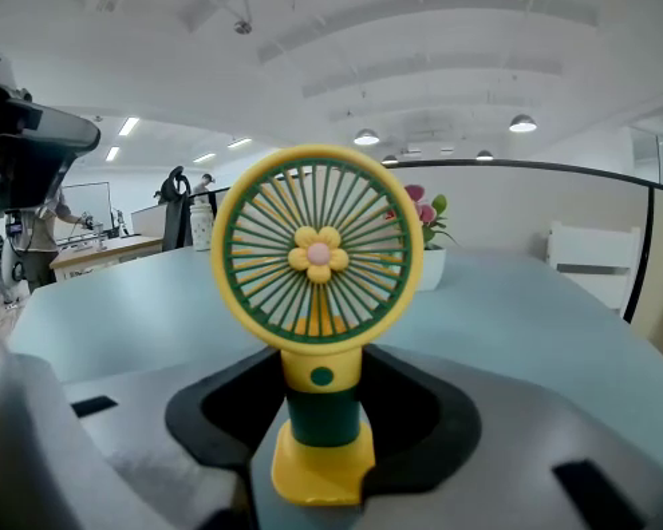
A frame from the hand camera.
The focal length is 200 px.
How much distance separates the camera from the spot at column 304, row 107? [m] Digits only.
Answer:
3.832
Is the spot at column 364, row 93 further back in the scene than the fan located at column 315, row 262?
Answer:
yes
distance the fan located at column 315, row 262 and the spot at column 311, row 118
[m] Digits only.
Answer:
5.438
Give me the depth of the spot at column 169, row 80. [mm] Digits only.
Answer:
1497
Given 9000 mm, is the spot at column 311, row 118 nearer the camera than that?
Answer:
yes
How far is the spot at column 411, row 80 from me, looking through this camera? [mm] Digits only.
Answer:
2966
